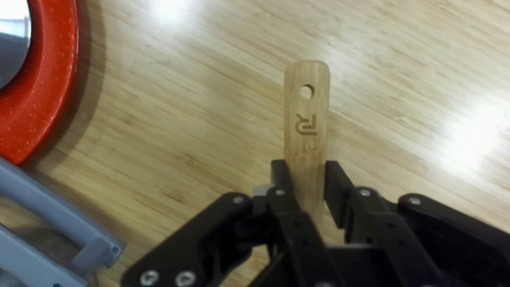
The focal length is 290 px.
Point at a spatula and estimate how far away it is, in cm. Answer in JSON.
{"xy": [306, 136], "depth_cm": 15.8}
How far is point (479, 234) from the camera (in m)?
0.10
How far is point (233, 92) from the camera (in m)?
0.23
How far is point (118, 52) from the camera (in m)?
0.23
